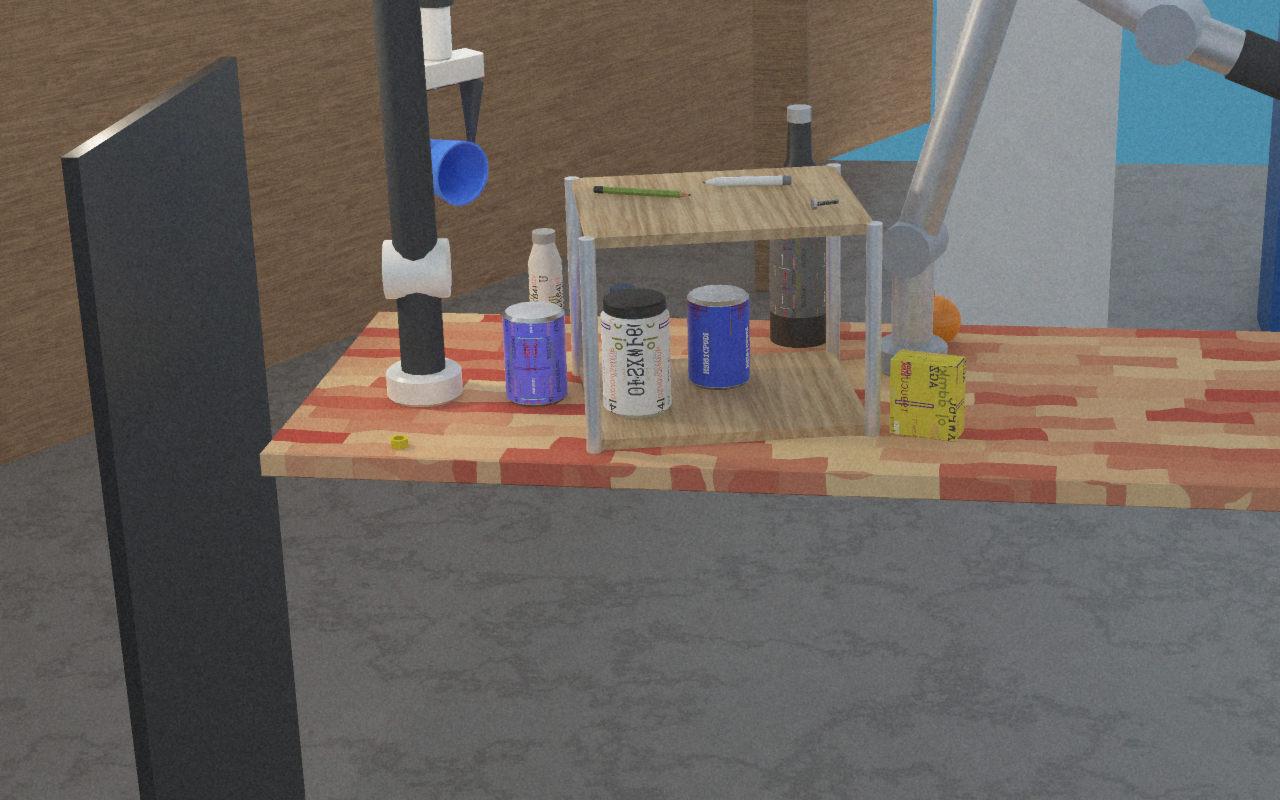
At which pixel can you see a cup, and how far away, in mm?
(458,170), 3014 mm

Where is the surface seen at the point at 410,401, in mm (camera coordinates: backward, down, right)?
(-2595, 2, -273)

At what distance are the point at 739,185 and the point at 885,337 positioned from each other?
28.8 centimetres

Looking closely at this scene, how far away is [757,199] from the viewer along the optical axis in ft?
8.187

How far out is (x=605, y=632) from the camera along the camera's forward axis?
398.8cm

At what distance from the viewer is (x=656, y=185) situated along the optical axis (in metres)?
2.565

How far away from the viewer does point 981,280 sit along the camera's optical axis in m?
4.681

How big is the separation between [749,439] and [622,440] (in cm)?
14.4

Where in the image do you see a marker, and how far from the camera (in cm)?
(749, 181), 254.4 cm

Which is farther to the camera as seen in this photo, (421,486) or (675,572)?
(421,486)

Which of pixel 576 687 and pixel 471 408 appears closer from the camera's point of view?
pixel 471 408

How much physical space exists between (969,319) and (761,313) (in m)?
1.051

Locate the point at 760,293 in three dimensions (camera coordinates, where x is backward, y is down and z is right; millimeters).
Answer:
(-5847, -285, 322)

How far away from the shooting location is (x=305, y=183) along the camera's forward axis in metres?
5.375

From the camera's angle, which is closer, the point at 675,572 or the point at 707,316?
the point at 707,316

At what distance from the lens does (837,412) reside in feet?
8.238

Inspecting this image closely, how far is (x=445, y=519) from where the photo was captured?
14.733 feet

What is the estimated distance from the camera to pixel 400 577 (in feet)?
13.890

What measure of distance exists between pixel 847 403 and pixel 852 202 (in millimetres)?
237
